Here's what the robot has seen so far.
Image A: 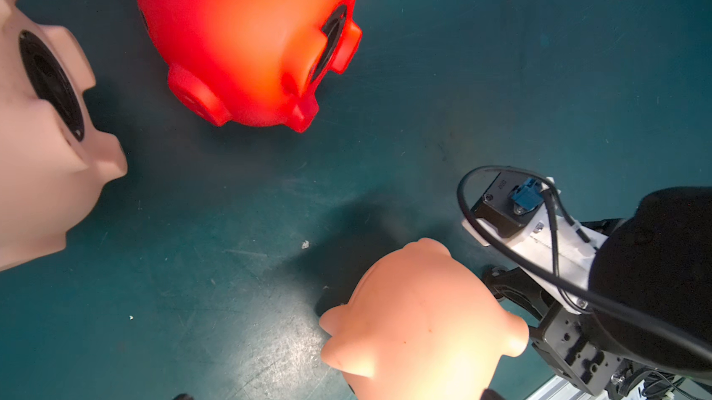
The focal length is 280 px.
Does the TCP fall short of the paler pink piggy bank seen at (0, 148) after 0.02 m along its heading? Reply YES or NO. YES
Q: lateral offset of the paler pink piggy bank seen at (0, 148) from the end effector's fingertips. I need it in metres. 0.116 m to the left
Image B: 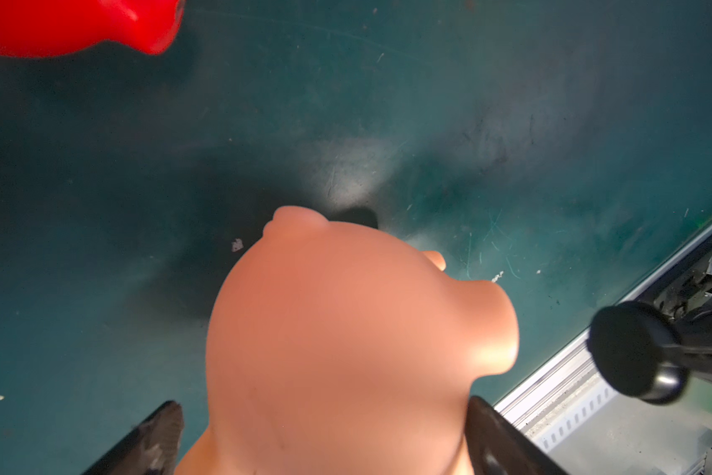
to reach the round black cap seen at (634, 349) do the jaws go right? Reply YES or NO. YES
